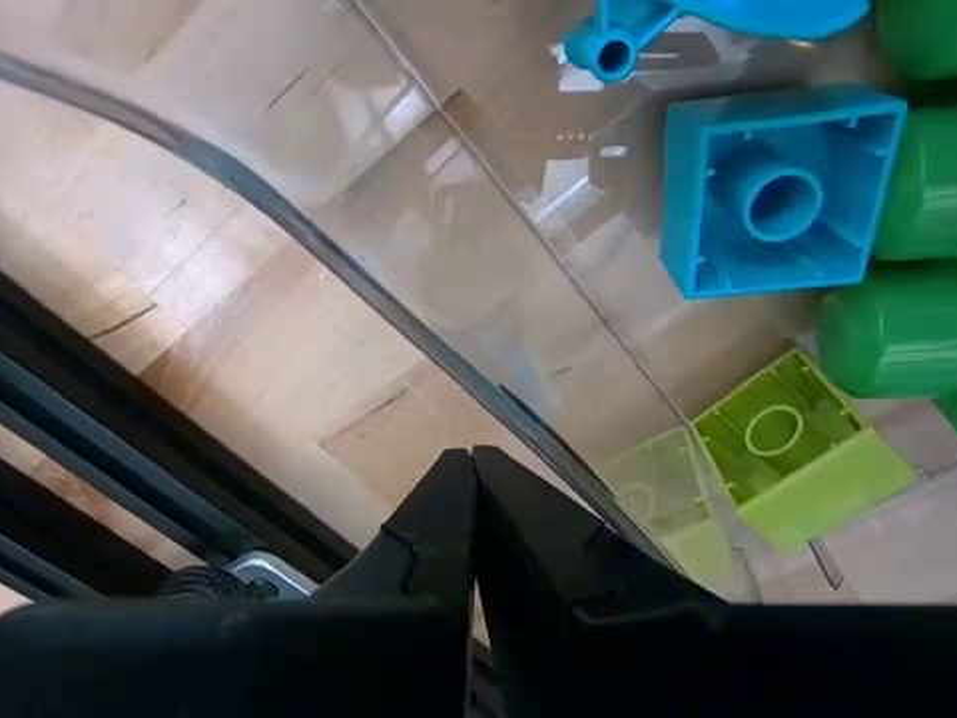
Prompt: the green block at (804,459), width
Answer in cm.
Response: 3 centimetres

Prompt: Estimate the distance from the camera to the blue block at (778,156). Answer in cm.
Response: 12 centimetres

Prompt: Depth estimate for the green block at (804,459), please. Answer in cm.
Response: 15 centimetres

